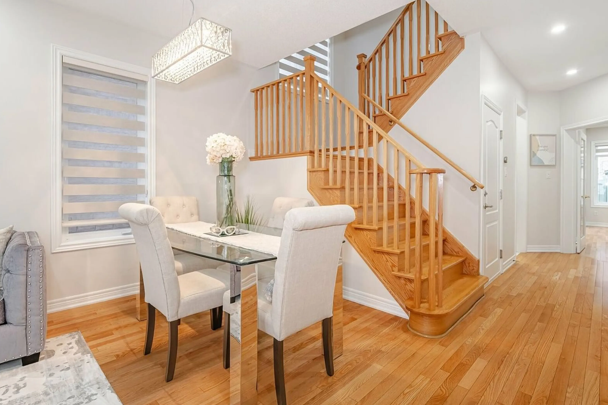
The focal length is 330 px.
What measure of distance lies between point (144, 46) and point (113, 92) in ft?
1.91

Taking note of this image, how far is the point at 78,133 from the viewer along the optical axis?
2.94m

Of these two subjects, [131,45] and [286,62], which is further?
[286,62]

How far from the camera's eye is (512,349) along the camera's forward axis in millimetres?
2197

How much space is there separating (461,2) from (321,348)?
2945 millimetres

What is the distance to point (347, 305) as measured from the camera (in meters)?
2.97

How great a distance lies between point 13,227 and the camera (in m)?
2.50

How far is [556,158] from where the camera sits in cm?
501

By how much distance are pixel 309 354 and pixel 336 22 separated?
9.27 ft

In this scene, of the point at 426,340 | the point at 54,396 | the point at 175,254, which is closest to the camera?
the point at 54,396

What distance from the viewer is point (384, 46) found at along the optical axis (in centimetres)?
434

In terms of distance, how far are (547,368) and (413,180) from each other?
212cm

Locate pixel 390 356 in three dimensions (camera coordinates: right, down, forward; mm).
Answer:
(554, 978, 2117)

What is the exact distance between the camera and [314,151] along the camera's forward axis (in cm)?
336

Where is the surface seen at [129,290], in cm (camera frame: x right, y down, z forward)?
(-170, 86, 325)

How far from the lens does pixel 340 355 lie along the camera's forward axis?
6.90ft

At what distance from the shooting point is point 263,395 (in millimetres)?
1757

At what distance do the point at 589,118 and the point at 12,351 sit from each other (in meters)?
6.67

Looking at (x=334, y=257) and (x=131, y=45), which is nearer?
(x=334, y=257)

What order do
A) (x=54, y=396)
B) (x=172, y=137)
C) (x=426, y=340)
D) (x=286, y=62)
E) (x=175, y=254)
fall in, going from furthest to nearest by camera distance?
(x=286, y=62) → (x=172, y=137) → (x=175, y=254) → (x=426, y=340) → (x=54, y=396)

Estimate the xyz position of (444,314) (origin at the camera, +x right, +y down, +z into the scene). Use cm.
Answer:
(100, 80, 235)

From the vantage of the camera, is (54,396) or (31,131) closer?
(54,396)

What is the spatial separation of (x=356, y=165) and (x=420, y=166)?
1.87ft
